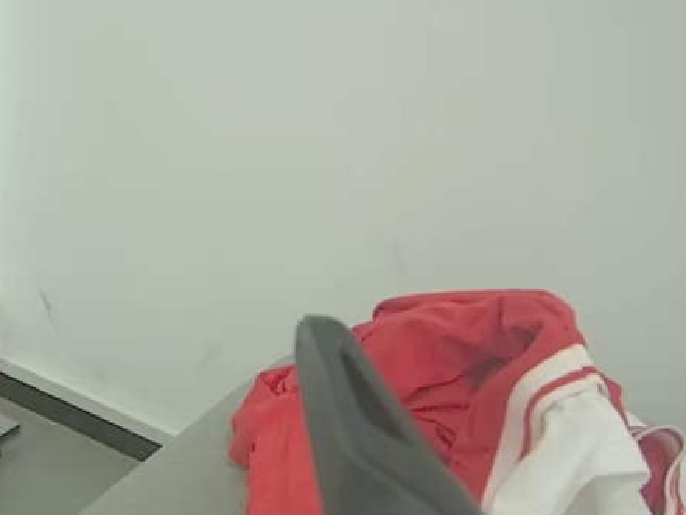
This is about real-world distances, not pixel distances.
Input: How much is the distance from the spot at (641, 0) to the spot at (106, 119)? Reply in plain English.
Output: Roughly 53.2 cm.
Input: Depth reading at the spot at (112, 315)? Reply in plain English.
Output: About 90.6 cm from the camera.
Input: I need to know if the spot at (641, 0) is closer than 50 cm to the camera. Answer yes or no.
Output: No.
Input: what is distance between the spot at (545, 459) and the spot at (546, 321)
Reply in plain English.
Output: That's roughly 6.0 cm.
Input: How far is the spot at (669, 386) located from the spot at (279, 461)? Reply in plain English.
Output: Roughly 47.3 cm in a straight line.
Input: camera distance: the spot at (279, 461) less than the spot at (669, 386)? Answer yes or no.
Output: Yes.
